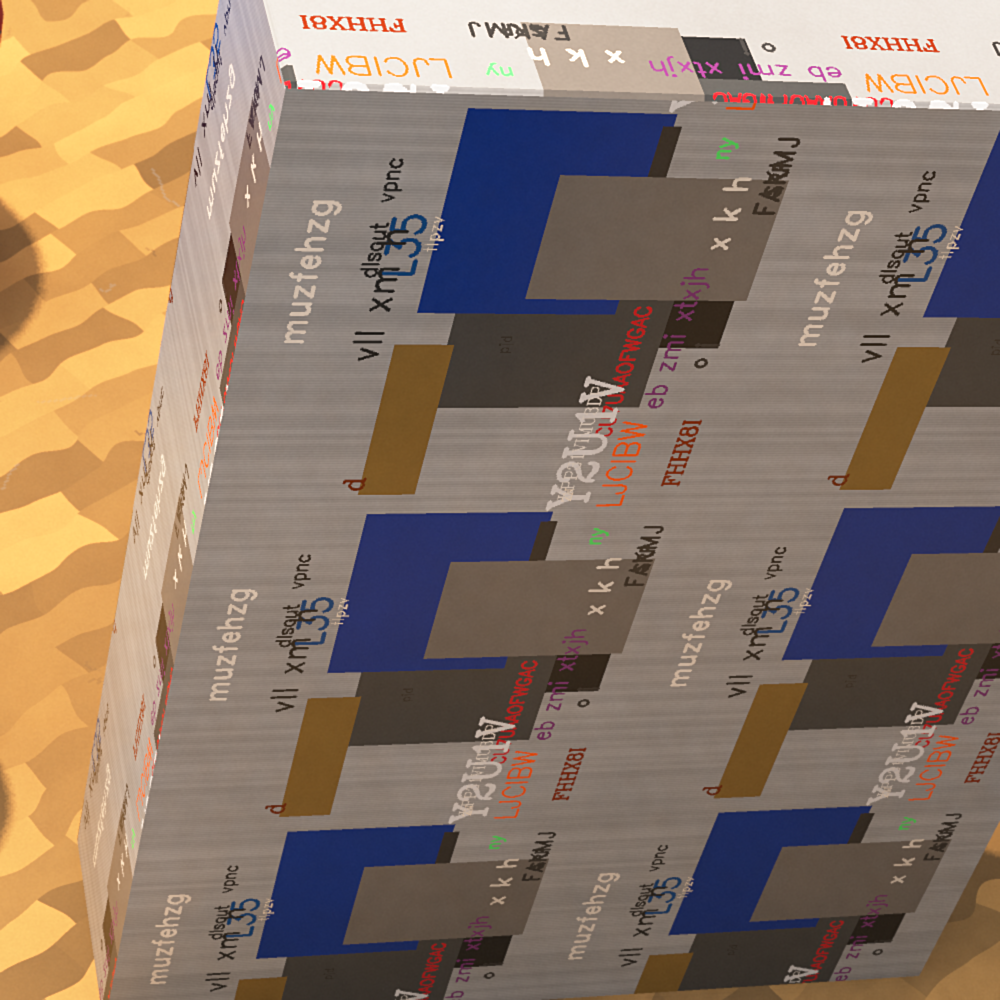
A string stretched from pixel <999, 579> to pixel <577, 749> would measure ninety-four millimetres.
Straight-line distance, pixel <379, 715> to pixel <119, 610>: seventy millimetres.
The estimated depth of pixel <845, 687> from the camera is six hundred nineteen millimetres.
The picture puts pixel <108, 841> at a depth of six hundred forty-five millimetres.
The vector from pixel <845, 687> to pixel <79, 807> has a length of one hundred ninety-two millimetres.
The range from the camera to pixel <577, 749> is six hundred fifteen millimetres.
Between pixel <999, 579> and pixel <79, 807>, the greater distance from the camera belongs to pixel <79, 807>.
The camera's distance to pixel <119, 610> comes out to six hundred twenty-eight millimetres.
